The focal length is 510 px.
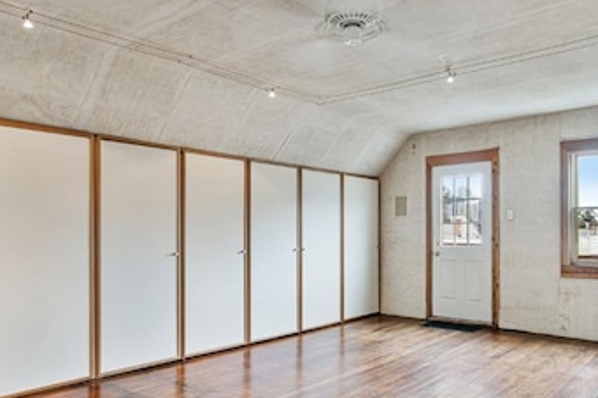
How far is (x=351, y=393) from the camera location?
3.92 m

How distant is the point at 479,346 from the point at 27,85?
194 inches

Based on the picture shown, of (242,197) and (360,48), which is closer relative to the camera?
(360,48)

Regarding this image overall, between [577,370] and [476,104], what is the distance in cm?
291

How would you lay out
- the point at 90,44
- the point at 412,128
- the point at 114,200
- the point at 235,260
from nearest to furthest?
1. the point at 90,44
2. the point at 114,200
3. the point at 235,260
4. the point at 412,128

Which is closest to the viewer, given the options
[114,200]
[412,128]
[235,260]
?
[114,200]

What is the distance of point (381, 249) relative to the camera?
7.64m

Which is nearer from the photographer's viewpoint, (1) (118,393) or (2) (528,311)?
(1) (118,393)

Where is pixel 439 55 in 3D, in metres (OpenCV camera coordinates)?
(1.12, -1.13, 4.04)

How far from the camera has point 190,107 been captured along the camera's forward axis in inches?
190

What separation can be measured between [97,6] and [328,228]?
4274 millimetres

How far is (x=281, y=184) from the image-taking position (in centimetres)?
622

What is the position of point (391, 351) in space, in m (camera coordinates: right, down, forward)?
(1.00, 1.63, 5.26)

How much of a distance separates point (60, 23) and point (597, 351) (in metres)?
5.66

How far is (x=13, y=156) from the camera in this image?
4.08 metres

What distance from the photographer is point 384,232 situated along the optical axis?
7.61 metres

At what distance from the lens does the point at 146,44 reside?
384 cm

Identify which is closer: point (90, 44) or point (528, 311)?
point (90, 44)

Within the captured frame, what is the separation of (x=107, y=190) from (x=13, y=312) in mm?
1257

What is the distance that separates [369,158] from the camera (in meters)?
7.21

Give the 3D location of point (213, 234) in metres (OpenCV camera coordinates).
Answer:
(-0.90, 0.39, 5.43)

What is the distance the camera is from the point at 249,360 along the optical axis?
5.07 m

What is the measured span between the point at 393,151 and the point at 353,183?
2.62 feet
